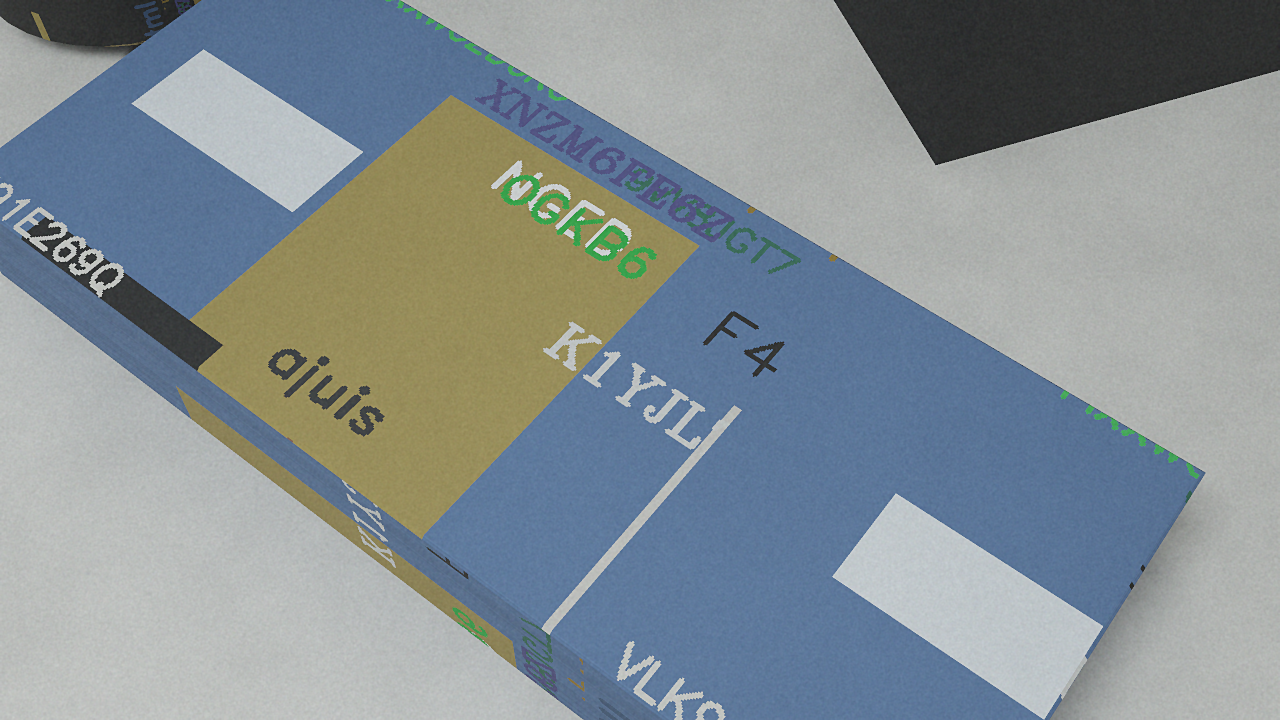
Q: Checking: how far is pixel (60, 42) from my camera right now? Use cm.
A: 38.2 cm
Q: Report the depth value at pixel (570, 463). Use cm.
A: 28.1 cm
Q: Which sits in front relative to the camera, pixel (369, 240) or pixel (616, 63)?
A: pixel (369, 240)
